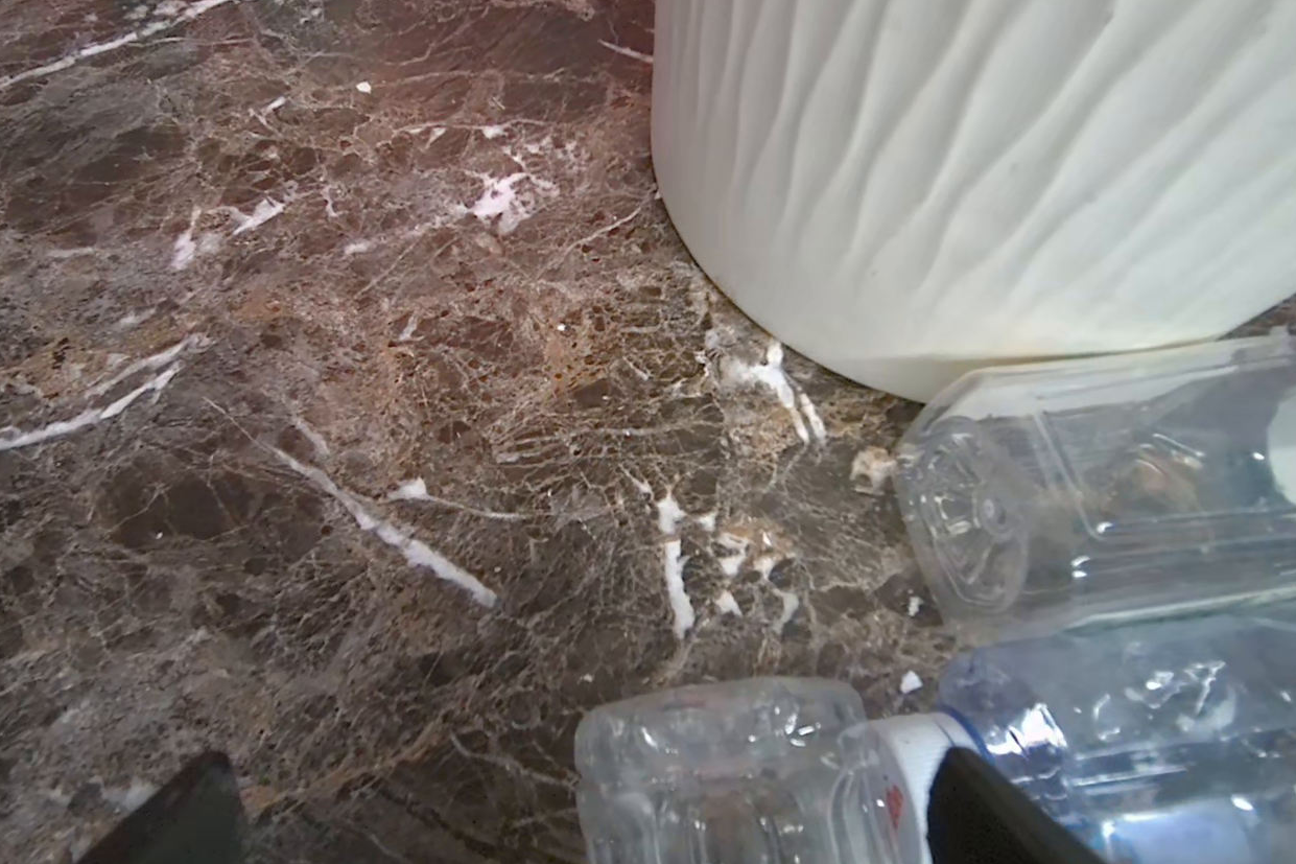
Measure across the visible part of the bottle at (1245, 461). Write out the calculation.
Actual size ≈ 6.0 cm
Opposite edges: (1228, 340), (1266, 600)
Size in pixels = sqrt((1266 - 1228)^2 + (600 - 340)^2) = 263 px
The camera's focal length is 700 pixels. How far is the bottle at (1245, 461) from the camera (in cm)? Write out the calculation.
Depth = focal length * actual size / size in pixels = 700 * 6.0 / 263 = 16.0 cm
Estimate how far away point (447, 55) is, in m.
0.308
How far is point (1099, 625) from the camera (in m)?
0.157
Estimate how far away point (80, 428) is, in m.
0.227
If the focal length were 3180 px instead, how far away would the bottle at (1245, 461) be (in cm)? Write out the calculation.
Depth = focal length * actual size / size in pixels = 3180 * 6.0 / 263 = 72.5 cm
